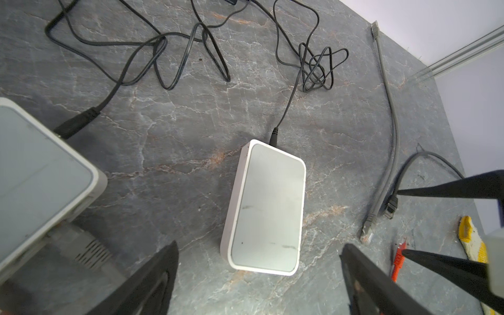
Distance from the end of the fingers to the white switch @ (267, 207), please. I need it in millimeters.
69 millimeters
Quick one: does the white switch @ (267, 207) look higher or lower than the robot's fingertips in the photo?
higher
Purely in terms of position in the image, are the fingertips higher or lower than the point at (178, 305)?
higher
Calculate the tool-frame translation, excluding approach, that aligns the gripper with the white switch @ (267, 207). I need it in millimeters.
13 millimeters to the right, then 25 millimeters down
